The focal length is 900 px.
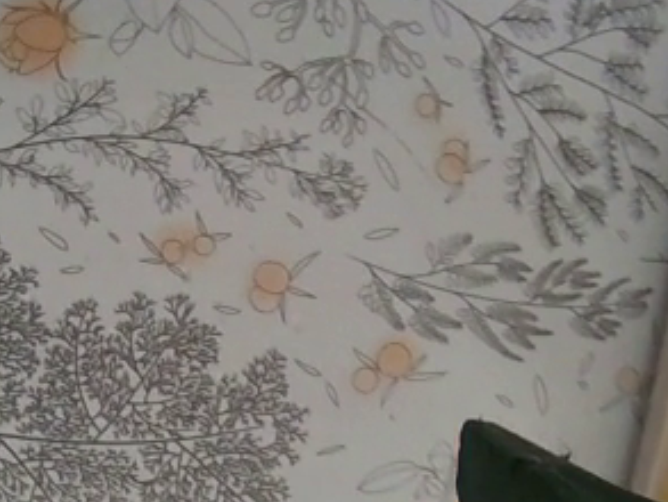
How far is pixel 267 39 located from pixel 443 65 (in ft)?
0.186

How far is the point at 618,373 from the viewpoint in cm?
31.6

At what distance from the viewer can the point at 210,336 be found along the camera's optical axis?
25.2 cm

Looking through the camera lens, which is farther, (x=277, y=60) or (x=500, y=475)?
(x=277, y=60)

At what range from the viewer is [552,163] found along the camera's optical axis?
11.83 inches

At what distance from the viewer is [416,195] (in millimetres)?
279

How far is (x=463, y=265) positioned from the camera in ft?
0.944

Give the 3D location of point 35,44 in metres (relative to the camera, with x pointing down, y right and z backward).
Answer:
(-0.054, -0.077, -0.227)

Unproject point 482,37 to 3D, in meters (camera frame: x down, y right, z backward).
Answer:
(-0.064, 0.043, -0.287)

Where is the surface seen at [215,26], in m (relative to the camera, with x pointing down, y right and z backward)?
(-0.062, -0.033, -0.249)

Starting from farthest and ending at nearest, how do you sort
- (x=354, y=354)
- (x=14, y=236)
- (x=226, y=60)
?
(x=354, y=354) > (x=226, y=60) > (x=14, y=236)

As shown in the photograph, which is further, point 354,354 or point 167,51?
point 354,354

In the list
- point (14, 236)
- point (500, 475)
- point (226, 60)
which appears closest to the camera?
point (500, 475)

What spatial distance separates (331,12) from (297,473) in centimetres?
13.4

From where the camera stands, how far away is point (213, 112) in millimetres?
250

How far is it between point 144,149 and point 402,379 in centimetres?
10.6

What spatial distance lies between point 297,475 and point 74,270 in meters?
0.091

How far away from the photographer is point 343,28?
0.266m

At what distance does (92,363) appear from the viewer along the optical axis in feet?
0.776

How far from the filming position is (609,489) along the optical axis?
0.374ft

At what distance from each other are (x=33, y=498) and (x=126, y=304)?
59mm

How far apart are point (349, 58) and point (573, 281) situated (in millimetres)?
105
